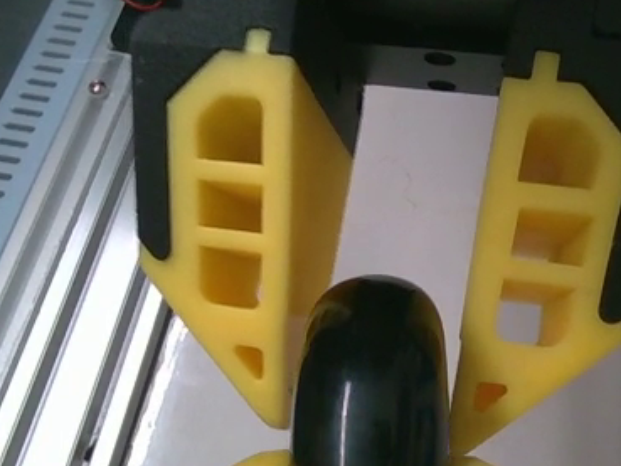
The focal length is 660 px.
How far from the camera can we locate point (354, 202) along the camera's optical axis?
14.25 inches

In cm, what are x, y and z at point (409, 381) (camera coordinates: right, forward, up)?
(1.2, 7.8, -1.8)

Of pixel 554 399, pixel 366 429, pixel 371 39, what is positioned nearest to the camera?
pixel 366 429

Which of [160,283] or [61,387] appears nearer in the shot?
[160,283]

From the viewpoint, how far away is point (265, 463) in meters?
0.08

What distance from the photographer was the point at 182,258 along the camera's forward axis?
107 millimetres

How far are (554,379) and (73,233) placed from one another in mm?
308

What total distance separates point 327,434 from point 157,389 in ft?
0.84

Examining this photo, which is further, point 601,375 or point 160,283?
point 601,375

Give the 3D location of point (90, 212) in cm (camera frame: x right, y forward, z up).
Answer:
(-11.7, 36.3, 1.0)

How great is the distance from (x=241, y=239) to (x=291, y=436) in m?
0.03

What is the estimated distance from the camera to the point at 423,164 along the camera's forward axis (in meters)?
0.37

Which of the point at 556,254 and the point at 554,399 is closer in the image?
the point at 556,254

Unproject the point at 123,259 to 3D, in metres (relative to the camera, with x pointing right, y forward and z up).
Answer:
(-0.096, 0.350, -0.014)

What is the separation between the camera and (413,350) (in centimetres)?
8.1

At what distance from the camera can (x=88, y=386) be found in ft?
1.05

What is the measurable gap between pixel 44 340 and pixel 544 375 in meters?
0.29

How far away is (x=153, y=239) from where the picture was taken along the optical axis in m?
0.11

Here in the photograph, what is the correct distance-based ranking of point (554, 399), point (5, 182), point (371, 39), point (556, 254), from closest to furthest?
1. point (556, 254)
2. point (371, 39)
3. point (554, 399)
4. point (5, 182)

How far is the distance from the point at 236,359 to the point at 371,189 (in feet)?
0.87

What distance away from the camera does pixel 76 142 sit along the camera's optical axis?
15.14 inches

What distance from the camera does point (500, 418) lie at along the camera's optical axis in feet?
0.33

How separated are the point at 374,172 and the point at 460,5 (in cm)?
25.2
